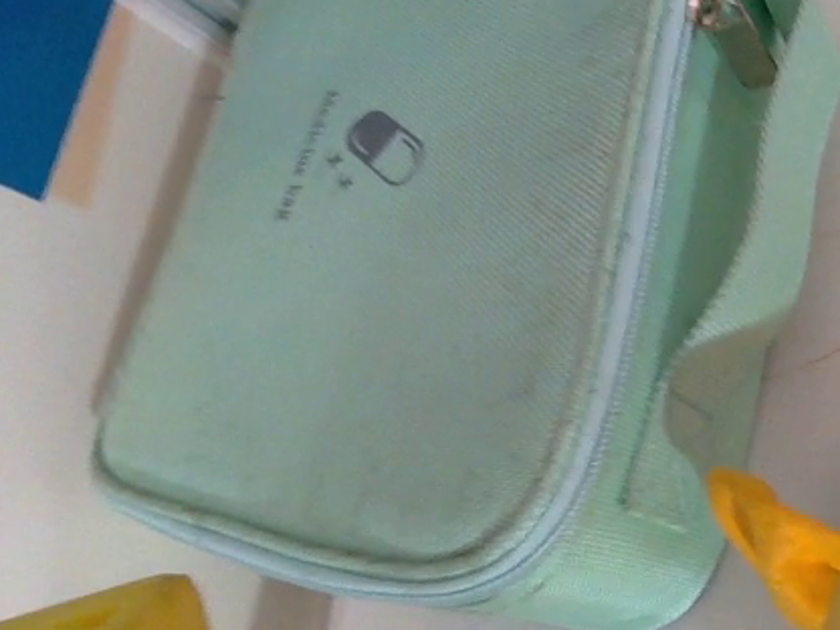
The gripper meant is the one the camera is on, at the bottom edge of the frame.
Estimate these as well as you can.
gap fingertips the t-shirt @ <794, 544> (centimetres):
8.1
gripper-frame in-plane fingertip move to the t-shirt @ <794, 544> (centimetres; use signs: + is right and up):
(5.4, -3.3)
